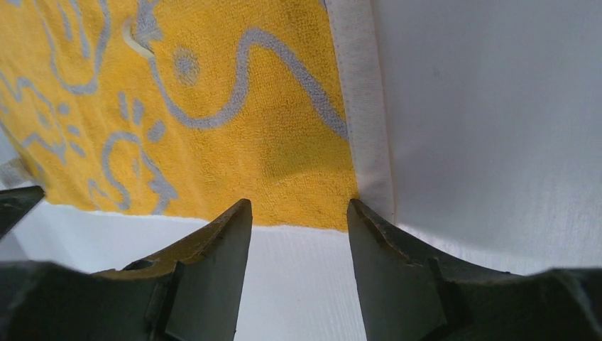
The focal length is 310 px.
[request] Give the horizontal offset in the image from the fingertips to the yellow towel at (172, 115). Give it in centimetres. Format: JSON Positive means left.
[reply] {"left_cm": 8.1}
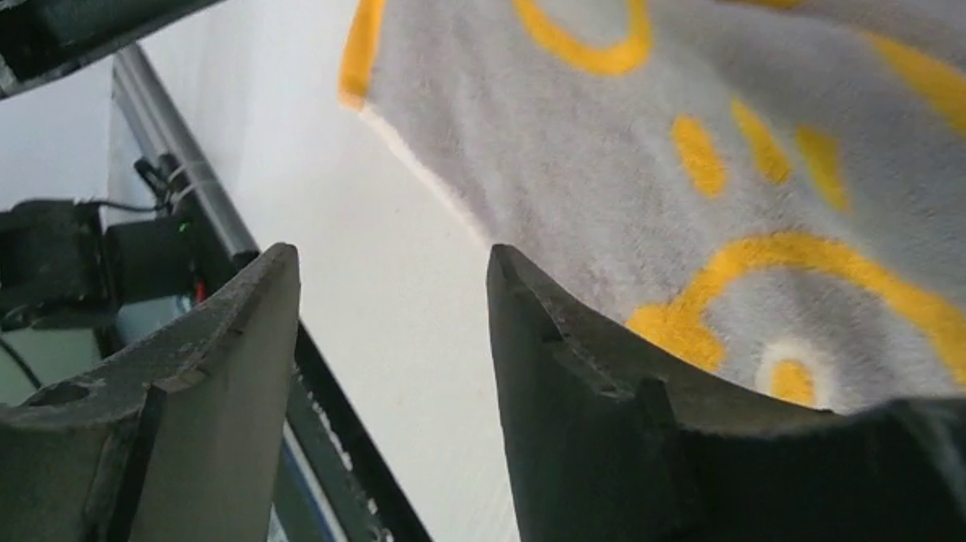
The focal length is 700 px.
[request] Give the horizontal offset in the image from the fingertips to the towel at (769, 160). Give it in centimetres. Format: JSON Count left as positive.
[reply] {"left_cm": -8.6}
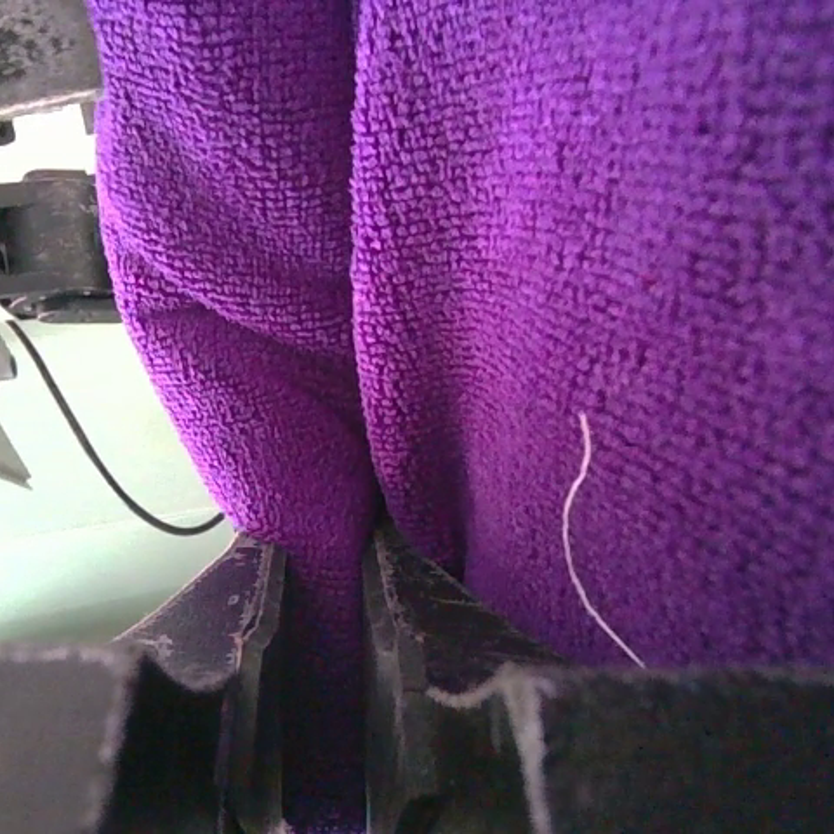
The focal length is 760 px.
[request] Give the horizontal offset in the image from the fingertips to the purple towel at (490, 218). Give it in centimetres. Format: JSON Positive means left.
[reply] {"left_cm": -1.9}
